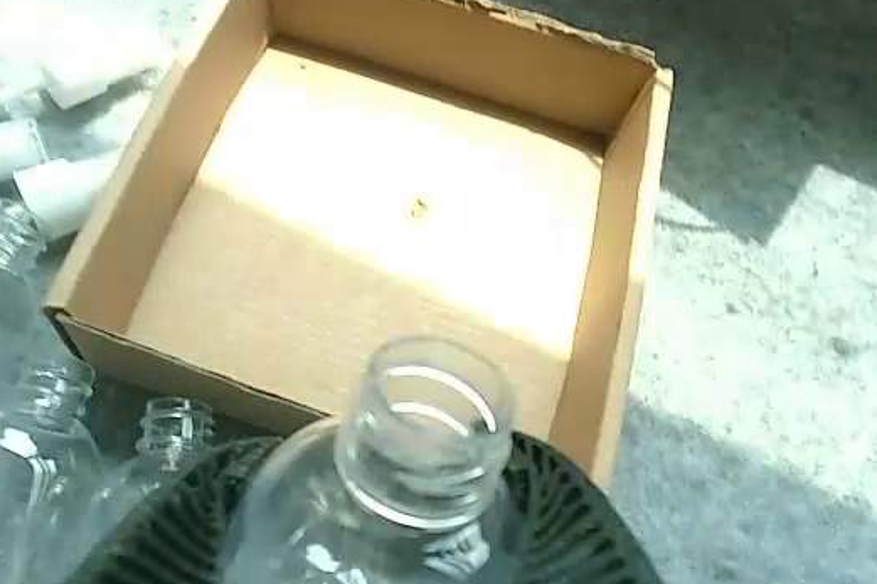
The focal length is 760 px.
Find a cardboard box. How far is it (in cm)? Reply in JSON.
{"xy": [374, 155], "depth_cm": 27.9}
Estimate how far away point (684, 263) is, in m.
0.28
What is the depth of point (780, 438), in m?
0.25
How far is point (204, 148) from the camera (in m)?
0.27
